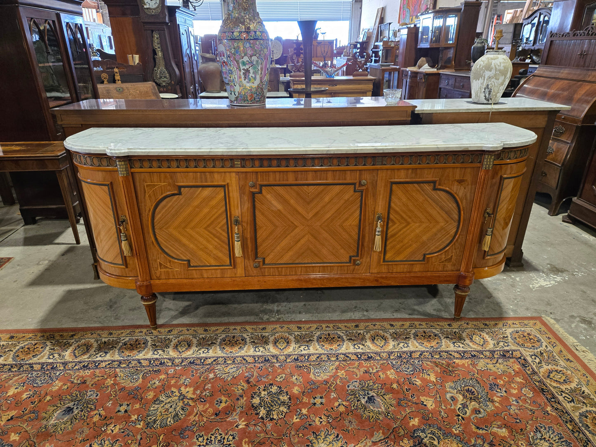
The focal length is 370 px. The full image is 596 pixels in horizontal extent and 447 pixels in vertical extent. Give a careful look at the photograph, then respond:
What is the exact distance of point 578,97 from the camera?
3246 mm

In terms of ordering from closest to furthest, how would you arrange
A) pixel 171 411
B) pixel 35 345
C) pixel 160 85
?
pixel 171 411 < pixel 35 345 < pixel 160 85

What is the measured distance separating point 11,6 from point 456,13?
5.41 m

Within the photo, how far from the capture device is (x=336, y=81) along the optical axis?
4.93m

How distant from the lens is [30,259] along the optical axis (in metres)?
2.74

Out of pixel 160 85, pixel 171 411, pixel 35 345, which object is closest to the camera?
pixel 171 411

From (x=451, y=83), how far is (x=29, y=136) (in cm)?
481

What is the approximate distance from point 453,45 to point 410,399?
560 cm

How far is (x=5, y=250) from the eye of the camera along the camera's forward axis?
288cm

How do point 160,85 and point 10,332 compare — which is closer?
point 10,332

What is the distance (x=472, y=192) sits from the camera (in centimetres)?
177

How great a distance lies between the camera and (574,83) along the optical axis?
11.0ft

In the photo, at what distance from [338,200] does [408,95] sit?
220 inches

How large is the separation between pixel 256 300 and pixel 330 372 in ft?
2.31

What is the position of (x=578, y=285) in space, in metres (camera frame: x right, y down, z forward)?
(1.79, 0.39, 2.40)

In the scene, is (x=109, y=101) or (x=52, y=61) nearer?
(x=109, y=101)

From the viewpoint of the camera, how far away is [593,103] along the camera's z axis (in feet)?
10.2

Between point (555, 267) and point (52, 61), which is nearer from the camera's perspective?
point (555, 267)

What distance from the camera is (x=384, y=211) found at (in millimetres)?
1789

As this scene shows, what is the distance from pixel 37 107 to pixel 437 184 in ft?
9.96

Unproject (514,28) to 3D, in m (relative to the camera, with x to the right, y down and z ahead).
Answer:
(2.85, -2.57, 4.94)

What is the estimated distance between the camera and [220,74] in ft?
9.84

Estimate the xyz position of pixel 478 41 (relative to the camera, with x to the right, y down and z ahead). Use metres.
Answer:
(1.16, -1.17, 2.41)
